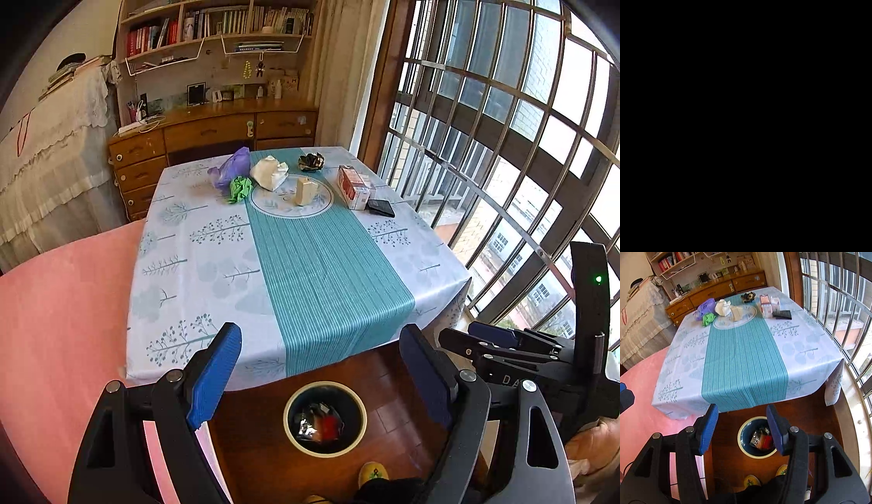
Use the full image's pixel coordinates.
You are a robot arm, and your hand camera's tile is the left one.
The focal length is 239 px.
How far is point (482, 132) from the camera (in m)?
0.56
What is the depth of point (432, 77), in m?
0.67
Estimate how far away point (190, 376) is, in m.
0.07
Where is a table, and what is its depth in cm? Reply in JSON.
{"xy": [202, 272], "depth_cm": 37.5}
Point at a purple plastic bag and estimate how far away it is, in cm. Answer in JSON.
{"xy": [233, 167], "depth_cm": 48.1}
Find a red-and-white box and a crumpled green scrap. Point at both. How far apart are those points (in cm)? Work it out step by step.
Red-and-white box: at (352, 187), depth ~ 52.2 cm
Crumpled green scrap: at (241, 189), depth ~ 50.3 cm
Difference across the image ~ 25.5 cm
Depth difference = 52.2 - 50.3 = 1.9 cm
Distance = sqrt(difference across the image**2 + depth difference**2) = sqrt(25.5**2 + 1.9**2) = 25.6 cm
